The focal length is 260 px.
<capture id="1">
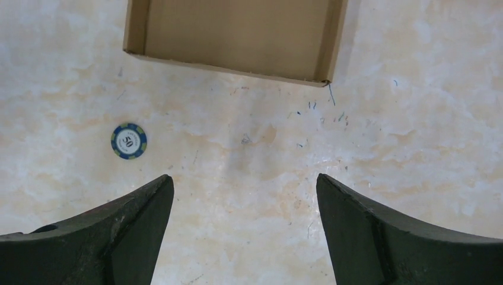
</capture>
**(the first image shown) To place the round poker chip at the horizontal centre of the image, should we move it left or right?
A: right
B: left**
A

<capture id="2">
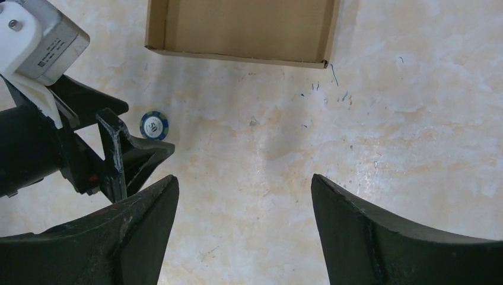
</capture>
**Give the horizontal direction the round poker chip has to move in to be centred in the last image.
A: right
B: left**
A

